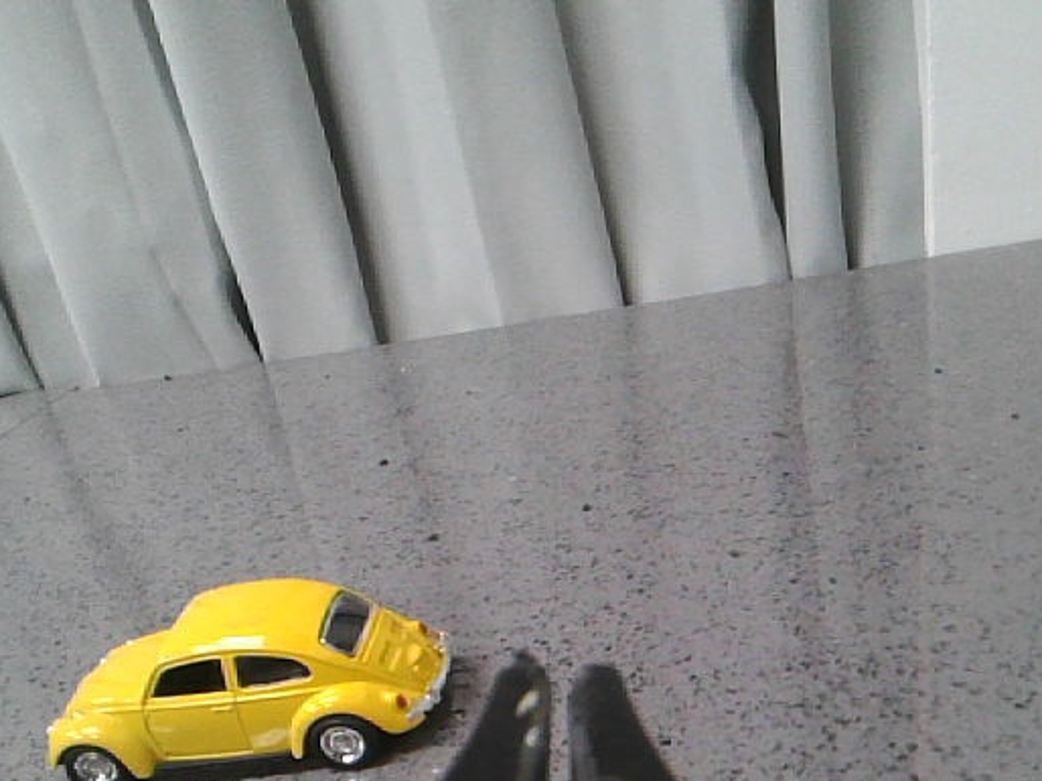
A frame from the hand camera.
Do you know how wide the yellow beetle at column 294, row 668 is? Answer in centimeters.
Something like 4.6cm.

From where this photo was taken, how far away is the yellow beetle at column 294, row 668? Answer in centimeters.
About 25.8cm from the camera.

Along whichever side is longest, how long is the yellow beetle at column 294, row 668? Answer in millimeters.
Estimated 103mm.

